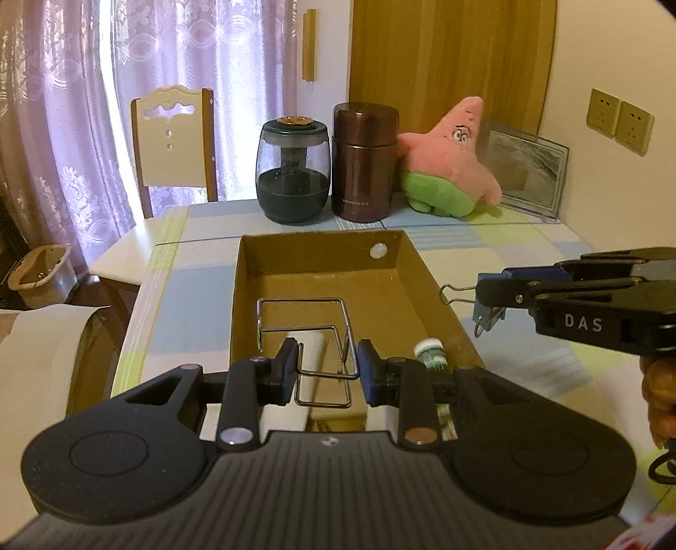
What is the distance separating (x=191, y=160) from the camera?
101.4cm

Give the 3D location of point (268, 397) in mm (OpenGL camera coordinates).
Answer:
(-21, -44, -102)

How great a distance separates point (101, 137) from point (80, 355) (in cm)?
101.2

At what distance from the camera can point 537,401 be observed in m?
0.064

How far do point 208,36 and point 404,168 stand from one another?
1.092 m

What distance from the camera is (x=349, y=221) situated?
21.45 inches

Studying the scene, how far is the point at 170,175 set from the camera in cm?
106.9

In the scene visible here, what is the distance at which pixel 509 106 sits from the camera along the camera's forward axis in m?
0.559

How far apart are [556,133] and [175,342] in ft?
2.817

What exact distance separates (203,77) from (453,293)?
4.195 ft

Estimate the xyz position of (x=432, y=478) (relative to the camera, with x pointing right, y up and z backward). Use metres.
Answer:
(0.019, -0.039, -0.047)

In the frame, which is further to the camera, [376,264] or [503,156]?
[503,156]

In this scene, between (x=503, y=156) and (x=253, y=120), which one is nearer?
(x=503, y=156)

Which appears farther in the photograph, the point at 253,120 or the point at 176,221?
the point at 253,120

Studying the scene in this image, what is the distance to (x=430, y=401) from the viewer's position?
0.075m

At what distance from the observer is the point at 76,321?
2.097 feet

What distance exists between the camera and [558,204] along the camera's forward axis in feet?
1.861
